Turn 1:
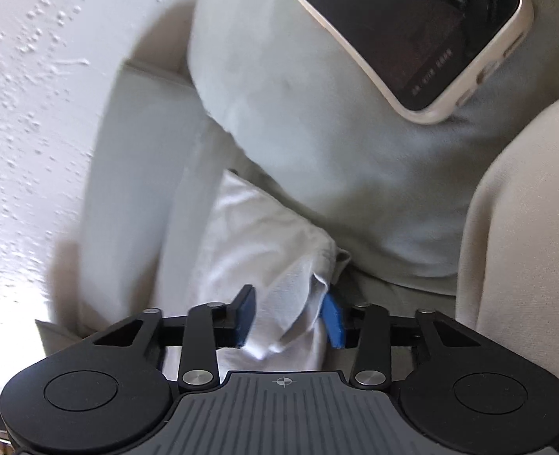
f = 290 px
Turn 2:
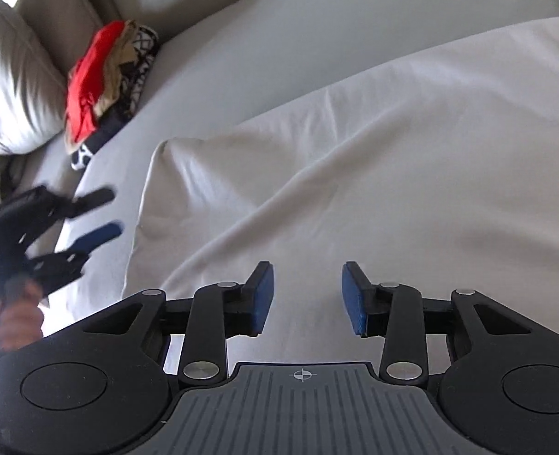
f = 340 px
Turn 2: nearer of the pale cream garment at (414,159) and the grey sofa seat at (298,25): pale cream garment
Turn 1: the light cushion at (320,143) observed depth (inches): 7.2
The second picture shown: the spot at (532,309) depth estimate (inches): 5.0
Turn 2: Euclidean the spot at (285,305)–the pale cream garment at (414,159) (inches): 4.8
